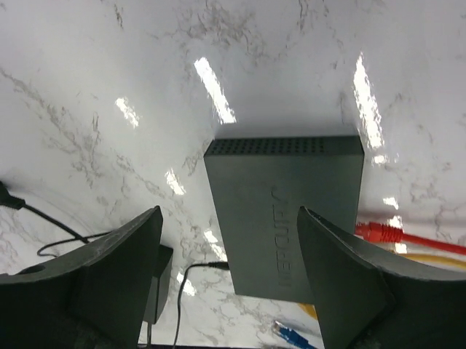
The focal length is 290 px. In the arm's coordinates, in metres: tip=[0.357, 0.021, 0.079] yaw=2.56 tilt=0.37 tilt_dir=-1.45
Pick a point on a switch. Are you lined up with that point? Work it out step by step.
Switch: pixel (291, 211)
Going straight down, the gripper lands at: (245, 168)
Error right in the image ~ 0.034 m
Error up in the image ~ -0.032 m
Image right, in the arm's axes = (cos(yaw), sin(yaw)) = (cos(2.56), sin(2.56)) = (-0.836, 0.549)
Image up, in the arm's axes = (-sin(yaw), cos(yaw)) = (-0.549, -0.836)
Move = error right * image right + error up * image up = 0.034 * (-0.836, 0.549) + (-0.032) * (-0.549, -0.836) = (-0.011, 0.045) m
Target = tip + move = (0.357, 0.021) + (-0.011, 0.045) = (0.346, 0.066) m
Length of the move = sqrt((-0.011)**2 + 0.045**2) = 0.046 m
Lined up (within 0.02 m)? 0.046 >= 0.02, so no
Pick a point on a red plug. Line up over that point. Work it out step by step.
Red plug: pixel (373, 231)
Going straight down, the gripper lands at: (245, 168)
Error right in the image ~ 0.093 m
Error up in the image ~ -0.048 m
Image right, in the arm's axes = (cos(yaw), sin(yaw)) = (cos(2.56), sin(2.56)) = (-0.836, 0.549)
Image up, in the arm's axes = (-sin(yaw), cos(yaw)) = (-0.549, -0.836)
Move = error right * image right + error up * image up = 0.093 * (-0.836, 0.549) + (-0.048) * (-0.549, -0.836) = (-0.051, 0.091) m
Target = tip + move = (0.357, 0.021) + (-0.051, 0.091) = (0.306, 0.112) m
Length of the move = sqrt((-0.051)**2 + 0.091**2) = 0.104 m
Lined up to begin with (within 0.02 m)? 0.104 >= 0.02, so no
